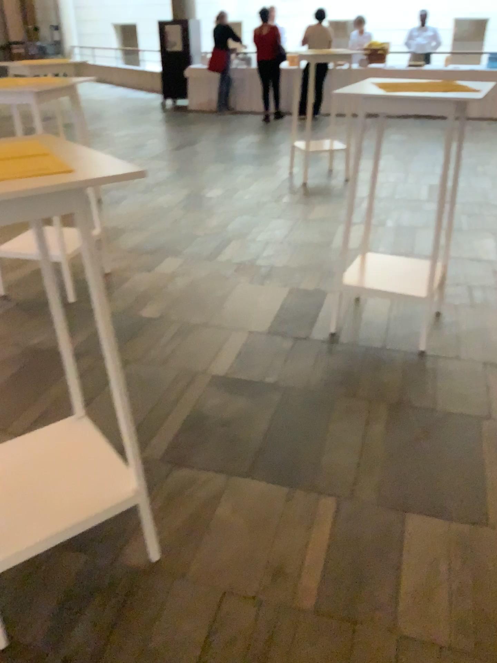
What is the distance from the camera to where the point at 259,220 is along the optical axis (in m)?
4.64

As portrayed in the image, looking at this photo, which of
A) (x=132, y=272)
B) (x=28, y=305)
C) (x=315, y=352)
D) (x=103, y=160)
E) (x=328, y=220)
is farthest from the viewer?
(x=328, y=220)

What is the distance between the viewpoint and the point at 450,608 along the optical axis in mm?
1568

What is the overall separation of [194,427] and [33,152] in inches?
50.5

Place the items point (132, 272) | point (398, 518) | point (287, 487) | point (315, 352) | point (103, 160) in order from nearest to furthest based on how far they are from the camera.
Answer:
point (103, 160), point (398, 518), point (287, 487), point (315, 352), point (132, 272)

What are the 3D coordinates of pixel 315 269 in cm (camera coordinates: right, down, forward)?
(44, -40, 370)

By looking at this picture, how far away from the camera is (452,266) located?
12.0 ft

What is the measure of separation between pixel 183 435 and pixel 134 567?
24.6 inches

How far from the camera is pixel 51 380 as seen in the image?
2.60 meters

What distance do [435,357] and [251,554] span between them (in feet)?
4.79

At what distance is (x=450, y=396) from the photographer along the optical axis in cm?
245

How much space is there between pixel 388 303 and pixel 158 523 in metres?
1.96

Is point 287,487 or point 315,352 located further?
point 315,352

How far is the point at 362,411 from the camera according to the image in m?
2.37

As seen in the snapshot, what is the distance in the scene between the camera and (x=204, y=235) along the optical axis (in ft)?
14.2

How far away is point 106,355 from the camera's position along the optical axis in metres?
1.38

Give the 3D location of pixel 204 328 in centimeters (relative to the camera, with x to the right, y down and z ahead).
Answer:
(-24, 0, 302)

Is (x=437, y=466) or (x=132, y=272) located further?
(x=132, y=272)

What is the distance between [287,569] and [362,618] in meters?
0.26

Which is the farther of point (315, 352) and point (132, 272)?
point (132, 272)

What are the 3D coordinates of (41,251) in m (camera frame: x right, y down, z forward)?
(-0.64, -0.24, 1.71)

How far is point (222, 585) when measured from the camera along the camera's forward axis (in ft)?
5.39

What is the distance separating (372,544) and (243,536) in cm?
41
